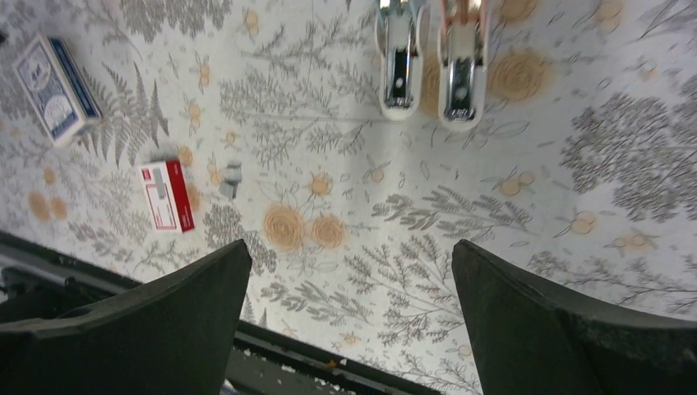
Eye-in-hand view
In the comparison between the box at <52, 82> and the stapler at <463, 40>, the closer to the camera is the stapler.
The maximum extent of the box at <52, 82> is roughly 9.5 cm.
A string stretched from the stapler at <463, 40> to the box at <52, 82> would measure 38.1 cm.
